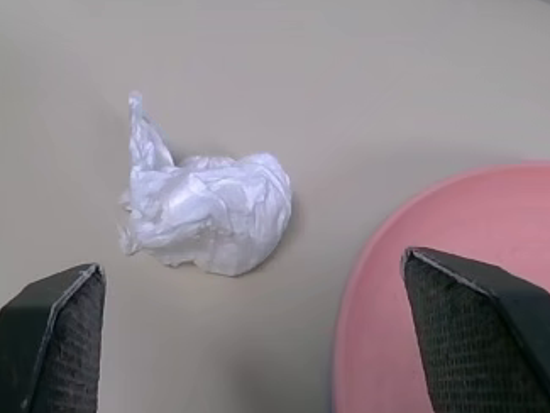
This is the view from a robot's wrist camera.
Which is the more faraway one, the spot at pixel (53, 325) or the spot at pixel (422, 212)?
Answer:
the spot at pixel (422, 212)
Which would the camera see as farther away: the spot at pixel (27, 329) or the spot at pixel (185, 344)?
Answer:
the spot at pixel (185, 344)
Find the depth of the spot at pixel (175, 171). [cm]
Answer:
18.9 cm
If I'm looking through this camera, how far away is the spot at pixel (39, 222) in cm?
Answer:
20.4 cm
